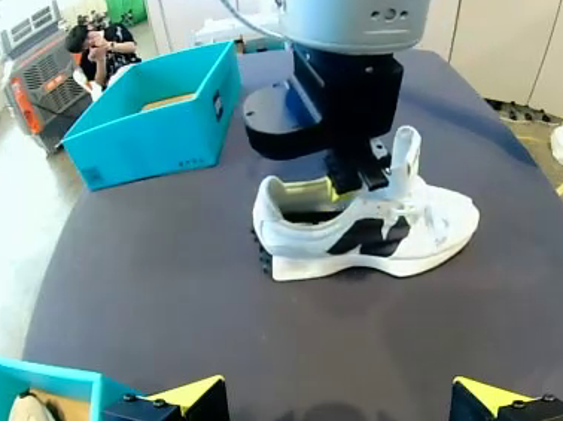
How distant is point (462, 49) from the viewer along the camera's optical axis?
72.05 inches

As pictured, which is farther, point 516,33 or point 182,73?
point 516,33

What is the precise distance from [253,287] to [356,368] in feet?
0.52

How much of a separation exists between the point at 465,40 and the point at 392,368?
7.783 ft

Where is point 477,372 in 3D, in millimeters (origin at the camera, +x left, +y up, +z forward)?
(-211, -175, 262)

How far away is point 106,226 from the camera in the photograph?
1.687 ft

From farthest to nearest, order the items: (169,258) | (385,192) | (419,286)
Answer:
1. (169,258)
2. (419,286)
3. (385,192)

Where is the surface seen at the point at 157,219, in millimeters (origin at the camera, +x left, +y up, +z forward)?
(209, -8, 500)

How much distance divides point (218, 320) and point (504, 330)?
35.2 cm

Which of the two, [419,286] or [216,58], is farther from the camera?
[216,58]

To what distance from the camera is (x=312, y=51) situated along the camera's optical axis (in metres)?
0.20

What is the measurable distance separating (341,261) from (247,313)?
0.423 feet

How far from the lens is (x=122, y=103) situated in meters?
0.72

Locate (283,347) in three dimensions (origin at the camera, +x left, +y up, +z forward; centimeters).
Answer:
(0.1, -15.0, 32.5)

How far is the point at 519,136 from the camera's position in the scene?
185.0cm

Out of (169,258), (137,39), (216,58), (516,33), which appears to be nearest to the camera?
(169,258)

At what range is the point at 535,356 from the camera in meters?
0.25

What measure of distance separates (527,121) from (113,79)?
3158mm

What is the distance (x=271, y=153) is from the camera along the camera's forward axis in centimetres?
23.3

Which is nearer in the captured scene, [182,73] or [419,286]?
[419,286]

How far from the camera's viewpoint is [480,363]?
0.27 m

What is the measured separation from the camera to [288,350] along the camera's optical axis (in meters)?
0.32

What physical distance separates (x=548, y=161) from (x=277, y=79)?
6.749ft
